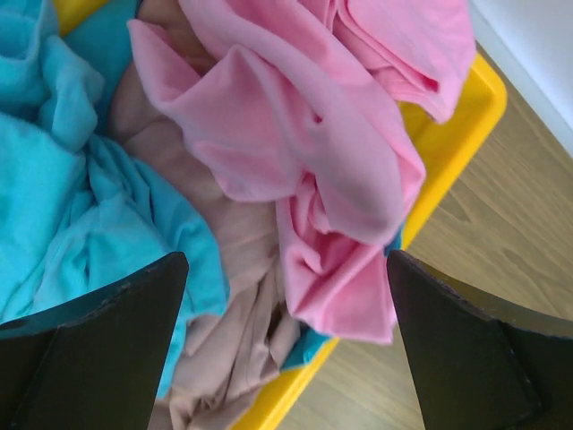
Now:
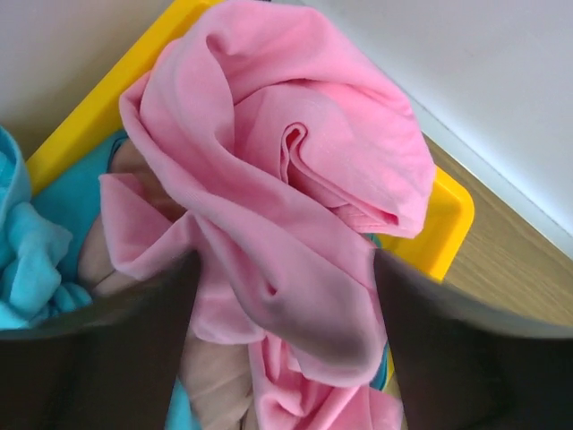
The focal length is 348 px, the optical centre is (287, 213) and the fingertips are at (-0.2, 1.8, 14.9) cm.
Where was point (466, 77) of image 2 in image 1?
out of view
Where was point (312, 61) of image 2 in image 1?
out of view
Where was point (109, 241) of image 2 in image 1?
[146, 83]
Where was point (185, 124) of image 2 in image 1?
out of view
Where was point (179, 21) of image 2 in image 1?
out of view
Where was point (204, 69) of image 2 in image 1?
out of view
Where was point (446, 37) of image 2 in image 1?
out of view
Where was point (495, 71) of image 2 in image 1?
out of view
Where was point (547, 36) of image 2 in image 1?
out of view
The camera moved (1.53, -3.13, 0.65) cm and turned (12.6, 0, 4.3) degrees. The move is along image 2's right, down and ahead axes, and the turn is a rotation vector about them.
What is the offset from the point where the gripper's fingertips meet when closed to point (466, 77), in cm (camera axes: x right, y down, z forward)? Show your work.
Match in image 1: out of view, so can't triangulate
Depth by eye ≈ 25.2 cm
Right of the camera = (x − centre x) × depth ÷ focal length = (466 − 287) × 25.2 ÷ 348 = 13.0 cm
Down from the camera = (y − centre y) × depth ÷ focal length = (77 − 213) × 25.2 ÷ 348 = -9.8 cm
From the fingertips = (right, down, depth) − fingertips = (13.0, -9.8, 25.2) − (-0.2, 1.8, 14.9) = (13.2, -11.6, 10.3) cm
If I closed now, would that point be between the fingertips? no
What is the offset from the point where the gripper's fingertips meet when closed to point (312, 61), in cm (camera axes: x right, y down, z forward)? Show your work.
Match in image 1: out of view, so can't triangulate
Depth by eye ≈ 18.5 cm
Right of the camera = (x − centre x) × depth ÷ focal length = (312 − 287) × 18.5 ÷ 348 = 1.3 cm
Down from the camera = (y − centre y) × depth ÷ focal length = (61 − 213) × 18.5 ÷ 348 = -8.1 cm
From the fingertips = (right, down, depth) − fingertips = (1.3, -8.1, 18.5) − (-0.2, 1.8, 14.9) = (1.5, -9.9, 3.6) cm
If I closed now, would that point be between the fingertips? no
